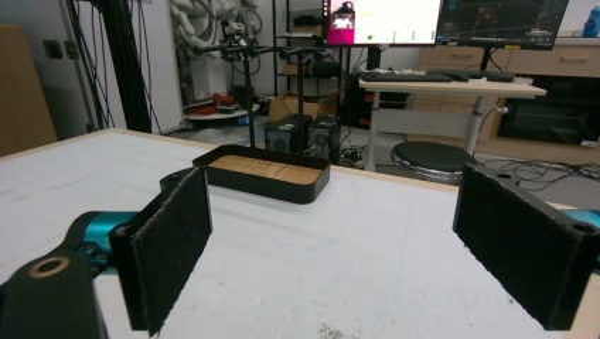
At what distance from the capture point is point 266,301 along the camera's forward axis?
25.9 centimetres

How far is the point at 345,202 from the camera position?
41.1 cm

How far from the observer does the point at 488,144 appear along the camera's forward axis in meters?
2.314

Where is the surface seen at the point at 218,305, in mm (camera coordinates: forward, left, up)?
(254, 67, -114)

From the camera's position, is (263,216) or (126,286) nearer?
(126,286)

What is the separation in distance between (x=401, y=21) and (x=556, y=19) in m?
0.686

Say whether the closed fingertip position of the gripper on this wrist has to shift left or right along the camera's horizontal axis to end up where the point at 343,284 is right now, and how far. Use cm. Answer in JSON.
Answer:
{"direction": "right", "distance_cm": 3.0}

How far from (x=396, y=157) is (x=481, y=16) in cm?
95.9

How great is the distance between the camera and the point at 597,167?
83.17 inches

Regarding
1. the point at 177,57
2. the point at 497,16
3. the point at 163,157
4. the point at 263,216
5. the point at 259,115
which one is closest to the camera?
the point at 263,216

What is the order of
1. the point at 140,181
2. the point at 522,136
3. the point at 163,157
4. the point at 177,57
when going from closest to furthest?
the point at 140,181 < the point at 163,157 < the point at 522,136 < the point at 177,57

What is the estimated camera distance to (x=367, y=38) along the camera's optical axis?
64.95 inches

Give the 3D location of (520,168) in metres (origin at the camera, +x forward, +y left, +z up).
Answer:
(2.133, -1.540, 0.002)

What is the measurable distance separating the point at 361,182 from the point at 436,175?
740mm

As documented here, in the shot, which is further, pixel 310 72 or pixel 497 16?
pixel 310 72

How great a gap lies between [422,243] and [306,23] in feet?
10.150

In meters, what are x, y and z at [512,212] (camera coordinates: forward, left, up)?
(0.077, -0.054, -0.011)

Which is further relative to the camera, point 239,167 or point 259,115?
point 259,115

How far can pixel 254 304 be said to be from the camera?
256 millimetres

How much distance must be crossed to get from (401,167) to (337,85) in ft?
6.523

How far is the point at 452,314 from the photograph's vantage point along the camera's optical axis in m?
0.248

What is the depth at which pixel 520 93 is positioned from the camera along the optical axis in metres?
1.299

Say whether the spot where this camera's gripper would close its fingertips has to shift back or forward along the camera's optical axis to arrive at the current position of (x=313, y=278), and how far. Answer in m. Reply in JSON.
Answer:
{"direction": "forward", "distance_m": 0.171}

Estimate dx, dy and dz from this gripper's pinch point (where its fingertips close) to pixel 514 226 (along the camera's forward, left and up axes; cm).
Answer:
(-3.6, -4.5, -0.8)

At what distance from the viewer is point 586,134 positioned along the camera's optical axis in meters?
2.101

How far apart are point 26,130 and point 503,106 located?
2883 millimetres

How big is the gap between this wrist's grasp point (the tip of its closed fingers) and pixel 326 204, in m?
0.300
